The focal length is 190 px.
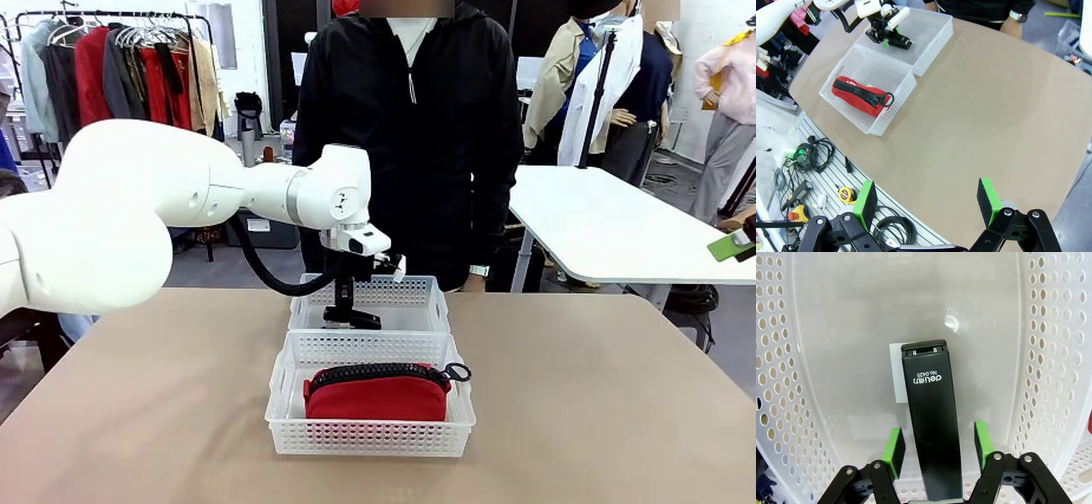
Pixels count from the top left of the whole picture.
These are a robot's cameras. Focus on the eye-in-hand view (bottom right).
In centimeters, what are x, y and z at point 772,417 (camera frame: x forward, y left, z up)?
(10.0, 10.4, -2.5)

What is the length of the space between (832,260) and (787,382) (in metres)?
0.096

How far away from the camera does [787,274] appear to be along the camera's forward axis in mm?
102

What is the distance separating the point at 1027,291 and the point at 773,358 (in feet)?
0.637

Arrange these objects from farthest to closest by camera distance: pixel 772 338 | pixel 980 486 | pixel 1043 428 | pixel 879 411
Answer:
1. pixel 879 411
2. pixel 1043 428
3. pixel 772 338
4. pixel 980 486

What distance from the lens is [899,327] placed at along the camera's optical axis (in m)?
0.134

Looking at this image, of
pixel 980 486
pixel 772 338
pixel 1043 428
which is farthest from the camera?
pixel 1043 428

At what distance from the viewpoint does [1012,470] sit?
89 millimetres

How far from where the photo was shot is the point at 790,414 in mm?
118

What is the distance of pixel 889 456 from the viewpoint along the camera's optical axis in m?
0.109

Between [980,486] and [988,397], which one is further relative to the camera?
[988,397]

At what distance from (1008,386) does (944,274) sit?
107 millimetres

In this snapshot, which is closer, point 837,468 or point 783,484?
point 783,484

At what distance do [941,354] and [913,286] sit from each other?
57mm

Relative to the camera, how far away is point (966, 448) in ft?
0.598

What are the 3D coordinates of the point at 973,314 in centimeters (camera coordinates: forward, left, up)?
(13.3, -3.6, 5.0)

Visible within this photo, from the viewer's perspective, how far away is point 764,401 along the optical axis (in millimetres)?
92

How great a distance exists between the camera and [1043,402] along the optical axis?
0.419ft

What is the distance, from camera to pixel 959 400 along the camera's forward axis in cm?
16.0

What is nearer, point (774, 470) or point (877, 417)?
point (774, 470)

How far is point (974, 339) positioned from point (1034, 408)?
0.253ft

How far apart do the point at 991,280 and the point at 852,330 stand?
4.35 inches

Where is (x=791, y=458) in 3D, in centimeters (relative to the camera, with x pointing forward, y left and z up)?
(11.2, 10.1, -5.8)
